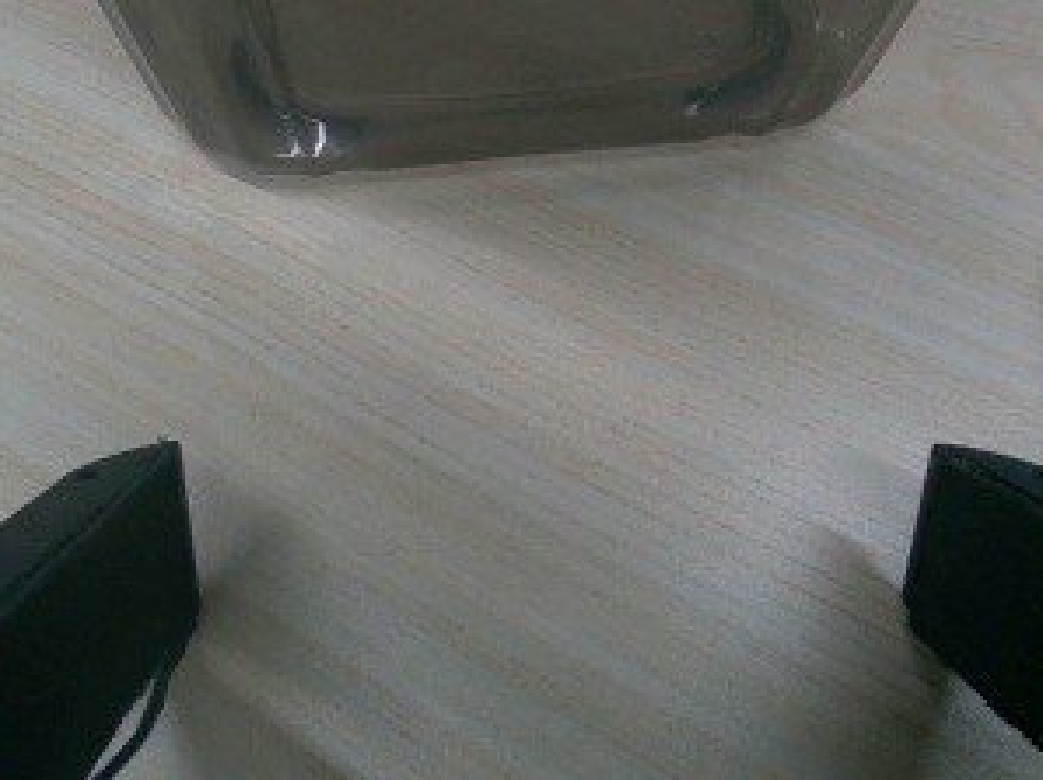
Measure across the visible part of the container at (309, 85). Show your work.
Real size ≈ 11.7 cm
Opposite edges: (152, 87), (855, 87)
Size in pixels = 855 − 152 = 703 px
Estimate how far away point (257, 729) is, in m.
0.091
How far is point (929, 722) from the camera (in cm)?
9.1
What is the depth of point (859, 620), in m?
0.097
